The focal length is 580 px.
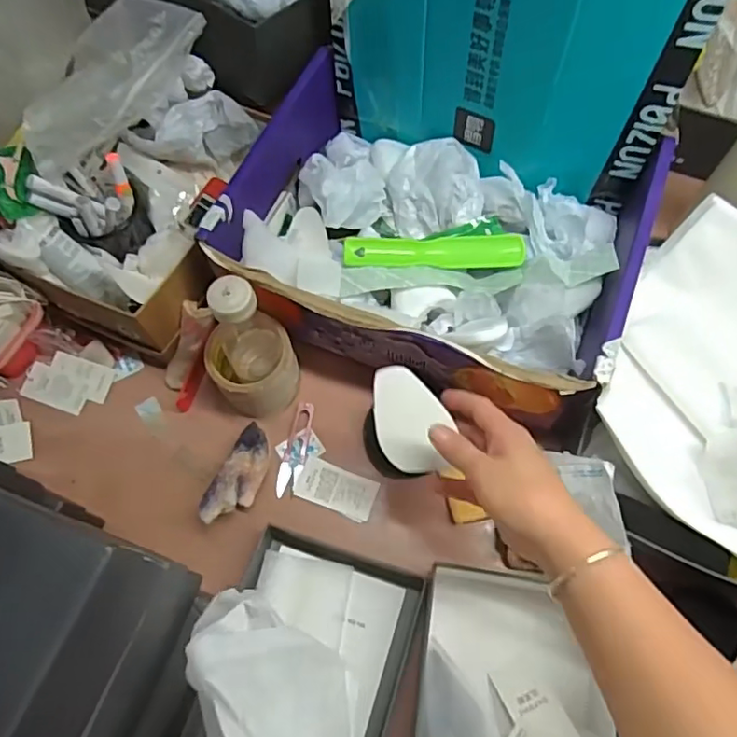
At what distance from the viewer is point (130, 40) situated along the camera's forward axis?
0.62m

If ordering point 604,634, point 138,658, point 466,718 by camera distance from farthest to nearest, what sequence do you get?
point 466,718, point 138,658, point 604,634

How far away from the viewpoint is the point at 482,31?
545mm

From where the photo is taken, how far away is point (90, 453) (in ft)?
2.12

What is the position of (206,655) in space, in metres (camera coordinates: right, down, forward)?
(-0.090, 0.160, 0.325)

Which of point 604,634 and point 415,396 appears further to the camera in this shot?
point 415,396

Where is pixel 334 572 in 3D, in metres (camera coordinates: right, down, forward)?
(-0.033, 0.200, 0.572)

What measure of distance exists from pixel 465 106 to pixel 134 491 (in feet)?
1.80

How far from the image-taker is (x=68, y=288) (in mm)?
640

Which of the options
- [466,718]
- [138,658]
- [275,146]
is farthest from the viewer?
[275,146]

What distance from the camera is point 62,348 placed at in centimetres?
68.6

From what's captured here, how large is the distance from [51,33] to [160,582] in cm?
60.6

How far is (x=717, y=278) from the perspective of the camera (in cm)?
58.4

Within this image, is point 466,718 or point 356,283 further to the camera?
point 356,283

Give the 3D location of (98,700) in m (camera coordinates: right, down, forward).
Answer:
(-0.173, 0.213, 0.373)

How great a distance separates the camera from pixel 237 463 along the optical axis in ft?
1.93

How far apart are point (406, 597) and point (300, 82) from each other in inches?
22.09

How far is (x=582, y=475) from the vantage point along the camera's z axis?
0.47 metres

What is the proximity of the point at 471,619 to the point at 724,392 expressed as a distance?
12.41 inches

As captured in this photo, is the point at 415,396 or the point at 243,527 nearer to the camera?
the point at 415,396

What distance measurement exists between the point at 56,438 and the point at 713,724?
64.2 centimetres

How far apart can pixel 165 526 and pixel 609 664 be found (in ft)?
1.47

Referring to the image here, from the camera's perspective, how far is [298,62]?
0.66 meters
